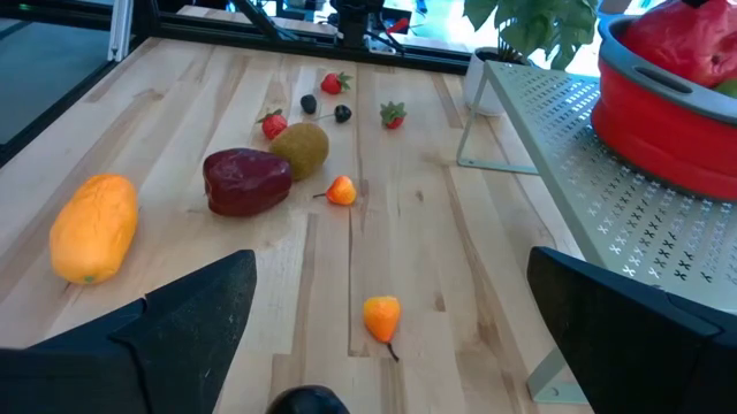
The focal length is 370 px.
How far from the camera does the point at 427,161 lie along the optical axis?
1.633ft

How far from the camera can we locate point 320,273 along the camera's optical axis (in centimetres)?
34.5

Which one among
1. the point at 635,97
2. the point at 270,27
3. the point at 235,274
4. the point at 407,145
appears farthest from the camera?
the point at 270,27

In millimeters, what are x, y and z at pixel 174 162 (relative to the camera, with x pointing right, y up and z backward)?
(-219, 47, -426)

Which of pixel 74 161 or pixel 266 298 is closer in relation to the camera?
pixel 266 298

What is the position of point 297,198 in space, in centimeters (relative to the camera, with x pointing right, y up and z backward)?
(-7.5, 0.6, -41.2)

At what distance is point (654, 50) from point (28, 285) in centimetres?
51.5

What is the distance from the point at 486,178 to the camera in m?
0.488

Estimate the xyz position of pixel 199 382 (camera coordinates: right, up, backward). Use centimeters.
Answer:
(-3.4, -3.7, -7.7)

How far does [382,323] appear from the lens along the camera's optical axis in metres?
0.295

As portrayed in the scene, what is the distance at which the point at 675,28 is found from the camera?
27.0cm

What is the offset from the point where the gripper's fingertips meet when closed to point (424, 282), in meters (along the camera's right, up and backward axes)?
(0.044, -0.055, -0.245)

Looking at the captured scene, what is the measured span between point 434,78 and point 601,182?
1.574ft

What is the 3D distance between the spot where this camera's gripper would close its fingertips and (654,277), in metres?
0.183

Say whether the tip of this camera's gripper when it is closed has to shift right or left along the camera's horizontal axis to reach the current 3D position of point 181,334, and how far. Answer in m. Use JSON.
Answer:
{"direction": "left", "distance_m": 0.045}

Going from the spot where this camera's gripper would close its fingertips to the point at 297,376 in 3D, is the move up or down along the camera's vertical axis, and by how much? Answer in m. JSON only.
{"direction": "down", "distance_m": 0.109}

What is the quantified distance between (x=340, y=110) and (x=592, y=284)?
48.2 cm

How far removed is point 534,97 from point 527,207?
14.5 cm

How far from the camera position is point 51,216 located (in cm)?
34.6

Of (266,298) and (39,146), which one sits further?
(39,146)

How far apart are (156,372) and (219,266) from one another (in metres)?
0.030

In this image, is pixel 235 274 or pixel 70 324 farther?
pixel 70 324

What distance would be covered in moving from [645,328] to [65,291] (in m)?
0.372

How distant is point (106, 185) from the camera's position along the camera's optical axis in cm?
32.0

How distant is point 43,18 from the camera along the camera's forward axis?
0.638m

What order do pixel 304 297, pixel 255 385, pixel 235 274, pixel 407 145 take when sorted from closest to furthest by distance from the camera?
1. pixel 235 274
2. pixel 255 385
3. pixel 304 297
4. pixel 407 145

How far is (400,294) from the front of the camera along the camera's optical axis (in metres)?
0.339
